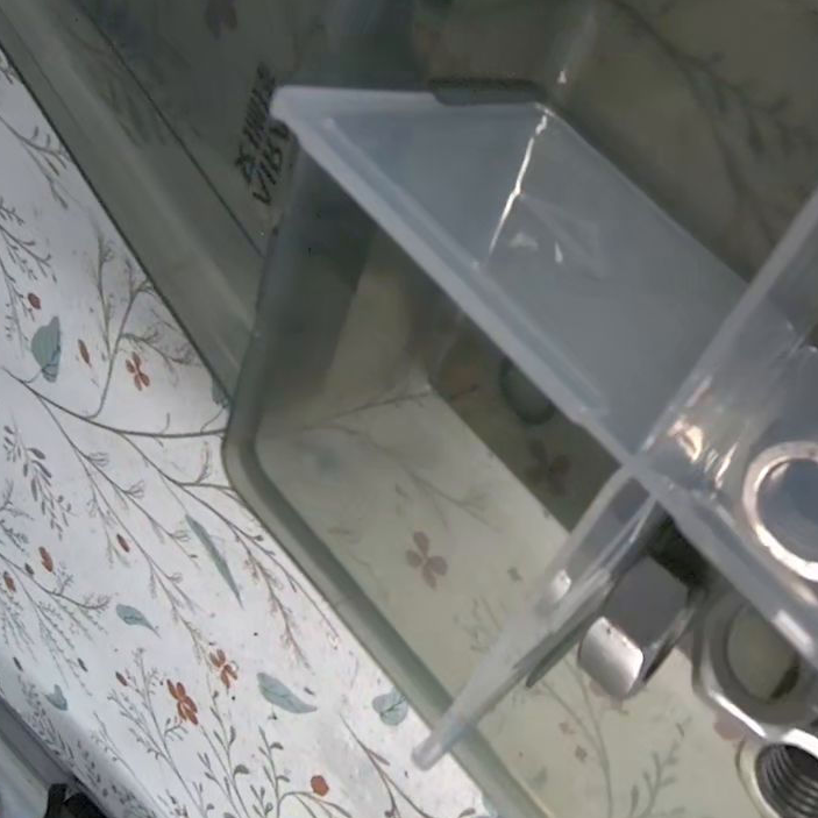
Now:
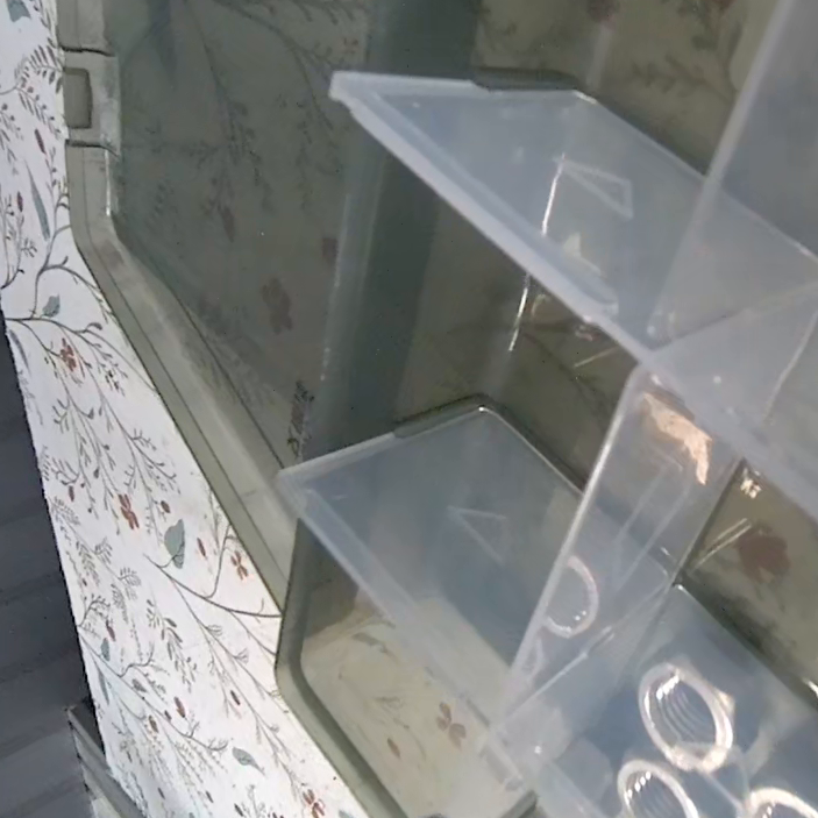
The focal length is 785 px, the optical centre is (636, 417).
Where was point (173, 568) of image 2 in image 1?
[44, 382]
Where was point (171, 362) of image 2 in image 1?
[56, 72]
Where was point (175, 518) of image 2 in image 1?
[47, 315]
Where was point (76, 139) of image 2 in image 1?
out of view
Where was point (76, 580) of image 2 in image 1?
out of view
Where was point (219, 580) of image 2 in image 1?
[107, 393]
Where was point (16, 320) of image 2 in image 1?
out of view
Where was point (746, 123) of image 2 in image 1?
moved
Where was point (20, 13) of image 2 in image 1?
out of view
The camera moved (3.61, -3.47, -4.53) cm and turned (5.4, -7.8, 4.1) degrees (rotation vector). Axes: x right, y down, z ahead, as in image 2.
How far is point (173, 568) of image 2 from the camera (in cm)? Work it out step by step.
Match in image 1: (44, 382)
Lens distortion: small, but non-square pixels can throw off triangulation
Depth by eye ≈ 36.8 cm
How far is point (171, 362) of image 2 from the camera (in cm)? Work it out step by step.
Match in image 1: (56, 72)
Lens distortion: small, but non-square pixels can throw off triangulation
Depth by eye ≈ 26.8 cm
